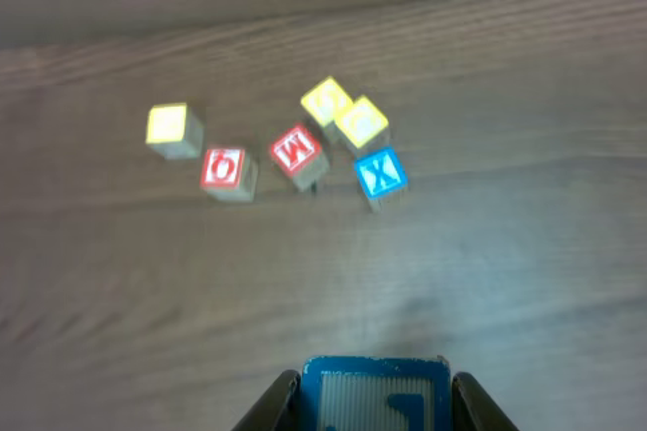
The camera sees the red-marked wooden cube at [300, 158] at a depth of 31cm.
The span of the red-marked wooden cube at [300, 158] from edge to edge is 4cm.
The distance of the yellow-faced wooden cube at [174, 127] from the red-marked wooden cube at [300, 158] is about 10cm.
